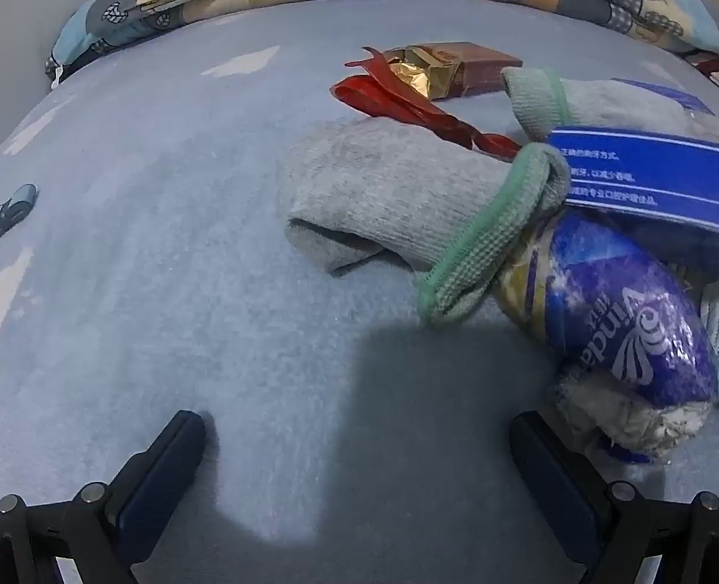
**Question:** Let me know the depth of pixel (639, 467). In meters, please. Tell me briefly.
**Answer:** Close to 0.072 m.

**Question:** Which is nearest the camera out of pixel (168, 299) and pixel (242, 471)? Tell me briefly.
**Answer:** I'd say pixel (242, 471).

**Question:** How far does the camera sit from pixel (188, 294) in meters? Tell me briefly.
**Answer:** 0.112 m or so.

**Question:** Pixel (190, 285) — depth in meters? Tell me briefly.
**Answer:** Roughly 0.115 m.

**Question:** depth of pixel (162, 282)
In meters, please. Tell me briefly.
**Answer:** About 0.116 m.

